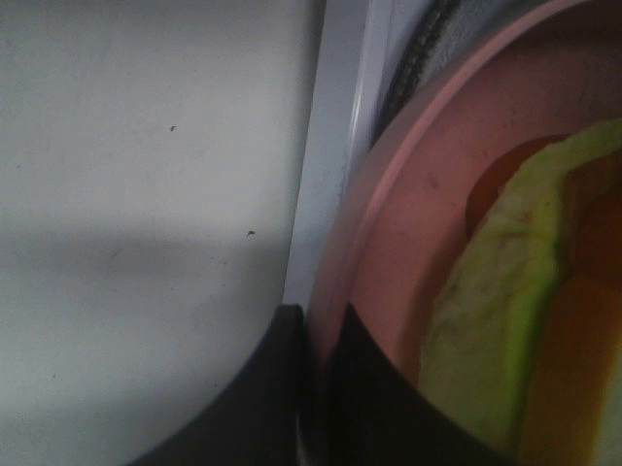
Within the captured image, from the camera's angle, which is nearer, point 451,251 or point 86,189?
point 451,251

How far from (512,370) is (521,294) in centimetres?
1.7

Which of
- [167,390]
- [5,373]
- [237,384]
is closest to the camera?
[237,384]

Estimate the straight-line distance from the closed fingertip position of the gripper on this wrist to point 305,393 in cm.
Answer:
1.9

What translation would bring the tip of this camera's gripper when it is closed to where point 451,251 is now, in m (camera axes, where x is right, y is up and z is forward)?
(0.037, 0.021, 0.009)

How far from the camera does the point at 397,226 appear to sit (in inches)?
4.80

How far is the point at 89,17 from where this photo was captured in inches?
5.92

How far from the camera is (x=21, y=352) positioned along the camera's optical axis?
15.3cm

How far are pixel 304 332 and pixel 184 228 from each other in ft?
0.267

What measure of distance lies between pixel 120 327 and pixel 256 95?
9.4 cm

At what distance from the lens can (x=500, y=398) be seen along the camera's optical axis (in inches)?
4.40

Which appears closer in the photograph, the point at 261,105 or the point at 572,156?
the point at 572,156

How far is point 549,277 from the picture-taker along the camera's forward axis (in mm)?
116

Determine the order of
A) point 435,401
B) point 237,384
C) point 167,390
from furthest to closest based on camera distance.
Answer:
1. point 167,390
2. point 435,401
3. point 237,384

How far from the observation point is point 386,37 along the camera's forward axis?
0.141 m

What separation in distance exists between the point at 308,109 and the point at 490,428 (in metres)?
0.124

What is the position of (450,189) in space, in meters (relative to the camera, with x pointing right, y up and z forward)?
(0.036, 0.006, 0.126)

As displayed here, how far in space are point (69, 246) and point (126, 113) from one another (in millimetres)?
46

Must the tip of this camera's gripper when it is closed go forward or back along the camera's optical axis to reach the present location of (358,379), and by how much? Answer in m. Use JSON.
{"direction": "back", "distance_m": 0.038}

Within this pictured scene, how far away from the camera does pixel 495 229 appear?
120 millimetres

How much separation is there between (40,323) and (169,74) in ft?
0.296

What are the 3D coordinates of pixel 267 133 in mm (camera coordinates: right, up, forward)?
(-16, 30, 181)

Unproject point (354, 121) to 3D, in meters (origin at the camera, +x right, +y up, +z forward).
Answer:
(0.012, 0.027, 0.139)

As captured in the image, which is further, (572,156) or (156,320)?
(156,320)

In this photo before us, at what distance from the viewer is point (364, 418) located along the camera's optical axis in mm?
71

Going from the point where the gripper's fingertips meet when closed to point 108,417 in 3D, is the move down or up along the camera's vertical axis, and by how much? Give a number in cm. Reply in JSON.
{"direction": "down", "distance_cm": 3.8}

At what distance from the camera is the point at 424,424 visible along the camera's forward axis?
70 mm
